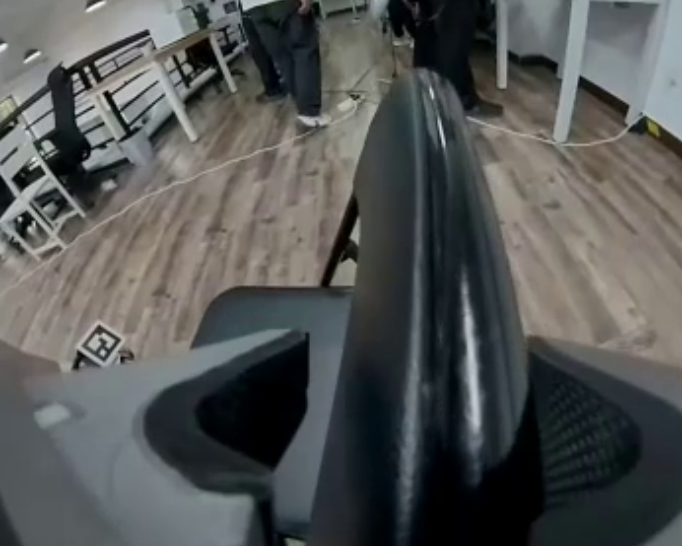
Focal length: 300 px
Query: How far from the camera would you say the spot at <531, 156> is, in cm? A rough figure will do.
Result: about 112 cm
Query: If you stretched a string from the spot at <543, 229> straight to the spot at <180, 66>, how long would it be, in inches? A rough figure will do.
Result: about 181 in
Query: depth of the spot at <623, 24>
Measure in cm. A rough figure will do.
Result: about 71 cm
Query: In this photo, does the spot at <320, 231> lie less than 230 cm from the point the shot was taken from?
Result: yes
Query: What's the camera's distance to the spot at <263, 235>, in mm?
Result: about 1354 mm
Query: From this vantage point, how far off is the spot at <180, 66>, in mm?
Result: about 3297 mm
